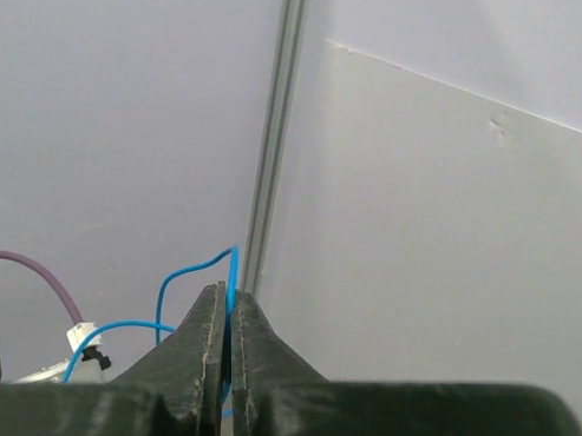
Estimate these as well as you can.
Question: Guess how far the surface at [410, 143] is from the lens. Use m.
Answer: About 0.692 m from the camera.

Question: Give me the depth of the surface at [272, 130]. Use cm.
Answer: Maybe 87.9 cm.

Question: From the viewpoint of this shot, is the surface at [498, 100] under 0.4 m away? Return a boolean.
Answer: false

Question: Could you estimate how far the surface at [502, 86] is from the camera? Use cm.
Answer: 59.0 cm or so.

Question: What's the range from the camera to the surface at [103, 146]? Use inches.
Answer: Roughly 28.3 in.

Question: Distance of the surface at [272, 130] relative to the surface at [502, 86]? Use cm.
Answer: Close to 39.1 cm.

